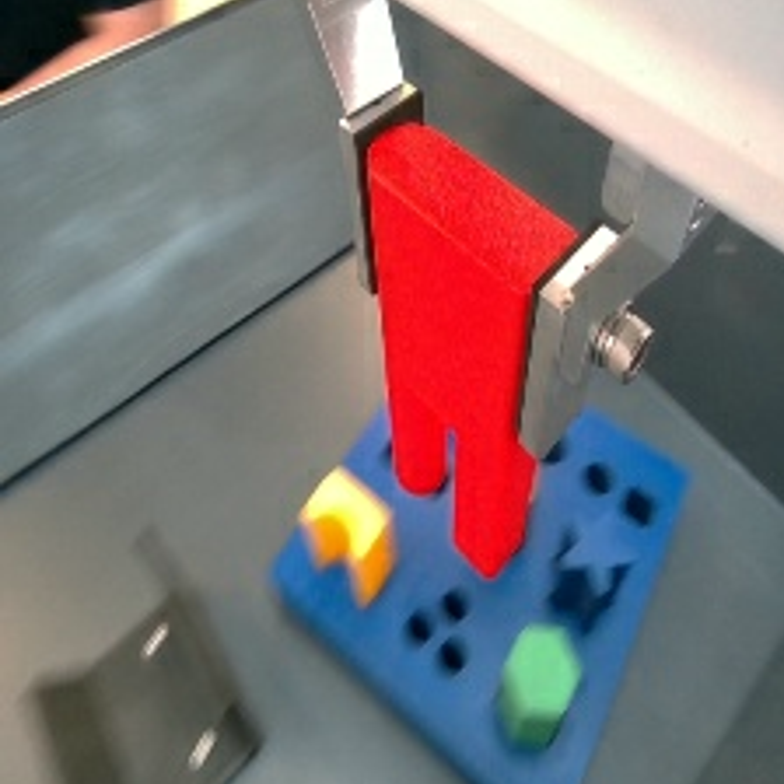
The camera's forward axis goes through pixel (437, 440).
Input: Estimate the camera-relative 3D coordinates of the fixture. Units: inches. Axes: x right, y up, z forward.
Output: (-7.9, -5.7, 15.2)
